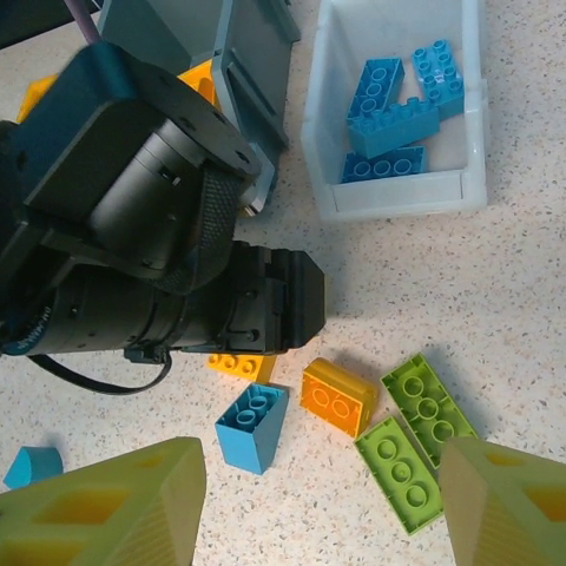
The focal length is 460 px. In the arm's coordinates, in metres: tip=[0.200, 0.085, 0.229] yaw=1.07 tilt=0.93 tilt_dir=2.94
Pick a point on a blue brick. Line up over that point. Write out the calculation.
Blue brick: at (255, 426)
Going straight down, the gripper lands at: (456, 478)
Error right in the picture ≈ -0.128 m
Error up in the picture ≈ 0.035 m
Picture right, in the arm's axes = (cos(yaw), sin(yaw)) = (cos(1.07), sin(1.07)) = (0.480, 0.877)
Picture up, in the arm's axes = (-sin(yaw), cos(yaw)) = (-0.877, 0.480)
Move = error right · picture right + error up · picture up = -0.128 · (0.480, 0.877) + 0.035 · (-0.877, 0.480) = (-0.092, -0.095) m
Goal = tip + move = (0.200, 0.085) + (-0.092, -0.095) = (0.108, -0.010) m
Length of the move = √((-0.092)² + (-0.095)²) = 0.132 m
Lined up before the move (within 0.02 m)? 0.132 ≥ 0.02, so no
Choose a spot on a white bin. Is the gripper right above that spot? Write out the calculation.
White bin: at (401, 198)
Going straight down, the gripper lands at: (456, 478)
Error right in the picture ≈ -0.009 m
Error up in the picture ≈ 0.182 m
Picture right, in the arm's axes = (cos(yaw), sin(yaw)) = (cos(1.07), sin(1.07)) = (0.480, 0.877)
Picture up, in the arm's axes = (-sin(yaw), cos(yaw)) = (-0.877, 0.480)
Move = error right · picture right + error up · picture up = -0.009 · (0.480, 0.877) + 0.182 · (-0.877, 0.480) = (-0.164, 0.079) m
Goal = tip + move = (0.200, 0.085) + (-0.164, 0.079) = (0.036, 0.164) m
Length of the move = √((-0.164)² + 0.079²) = 0.182 m
Lined up (within 0.02 m)? 0.182 ≥ 0.02, so no
